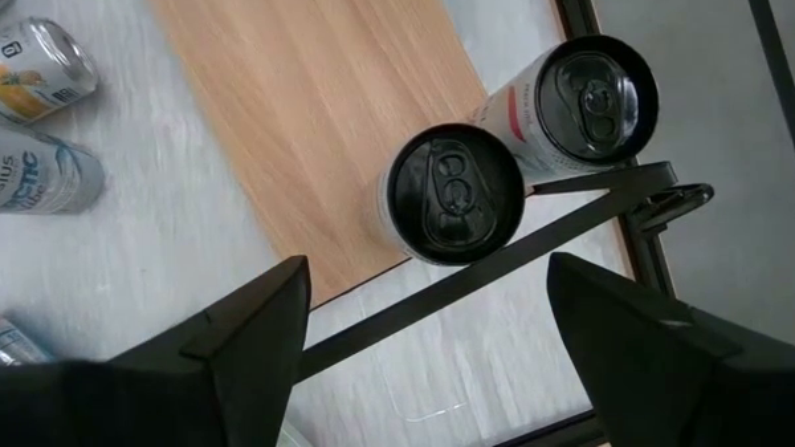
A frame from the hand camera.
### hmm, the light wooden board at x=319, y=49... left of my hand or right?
Compared with the jaws, the light wooden board is off to the left.

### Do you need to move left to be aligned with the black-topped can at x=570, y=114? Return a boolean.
false

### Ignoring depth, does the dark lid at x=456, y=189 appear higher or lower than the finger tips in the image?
In the image, the dark lid at x=456, y=189 appears higher than the finger tips.

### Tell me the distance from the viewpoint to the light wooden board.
The camera sees the light wooden board at a depth of 316 millimeters.

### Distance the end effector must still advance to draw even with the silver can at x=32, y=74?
The fingertips would draw even with the silver can at x=32, y=74 after a forward move of 199 millimeters.

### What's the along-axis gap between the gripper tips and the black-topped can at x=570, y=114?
In the pointing direction, the distance still to close between the jaws and the black-topped can at x=570, y=114 is 80 millimeters.

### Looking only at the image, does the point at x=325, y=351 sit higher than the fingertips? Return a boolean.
False.

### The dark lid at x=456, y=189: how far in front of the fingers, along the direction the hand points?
Moving straight along its axis, the tool tip reaches the level of the dark lid at x=456, y=189 after 60 millimeters.

